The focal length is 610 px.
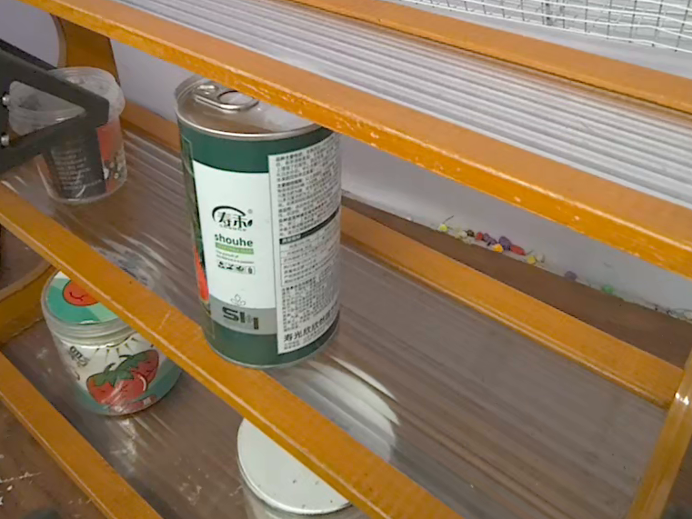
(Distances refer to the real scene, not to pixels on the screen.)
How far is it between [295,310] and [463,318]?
3.90 inches

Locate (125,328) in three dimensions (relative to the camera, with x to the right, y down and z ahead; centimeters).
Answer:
(-14.8, 4.1, 42.0)

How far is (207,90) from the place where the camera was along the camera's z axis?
265mm

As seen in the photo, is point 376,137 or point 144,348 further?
point 144,348

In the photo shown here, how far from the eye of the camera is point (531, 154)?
0.194 metres

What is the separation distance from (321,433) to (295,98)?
5.49 inches

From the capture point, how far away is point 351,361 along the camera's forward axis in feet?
1.055

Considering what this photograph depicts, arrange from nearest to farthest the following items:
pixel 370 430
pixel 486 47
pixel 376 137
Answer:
1. pixel 376 137
2. pixel 486 47
3. pixel 370 430

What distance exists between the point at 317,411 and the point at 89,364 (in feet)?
0.713

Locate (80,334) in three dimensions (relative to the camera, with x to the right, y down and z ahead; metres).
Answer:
(-0.176, 0.044, 0.415)

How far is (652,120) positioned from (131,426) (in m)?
0.401

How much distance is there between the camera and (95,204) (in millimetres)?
422

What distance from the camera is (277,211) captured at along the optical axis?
0.257 meters

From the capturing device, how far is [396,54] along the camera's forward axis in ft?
0.861

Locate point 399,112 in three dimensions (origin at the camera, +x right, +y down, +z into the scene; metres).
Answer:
(0.020, -0.050, 0.216)

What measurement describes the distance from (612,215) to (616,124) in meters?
0.062

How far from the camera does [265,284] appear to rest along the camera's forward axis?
279 mm

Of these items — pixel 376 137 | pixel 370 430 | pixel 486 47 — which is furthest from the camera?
pixel 370 430

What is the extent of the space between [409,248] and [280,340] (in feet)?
0.363

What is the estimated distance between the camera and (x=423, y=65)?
0.829ft

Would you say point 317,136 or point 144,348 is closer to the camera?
point 317,136

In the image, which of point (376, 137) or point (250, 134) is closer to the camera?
point (376, 137)

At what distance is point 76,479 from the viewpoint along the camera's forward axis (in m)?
0.425
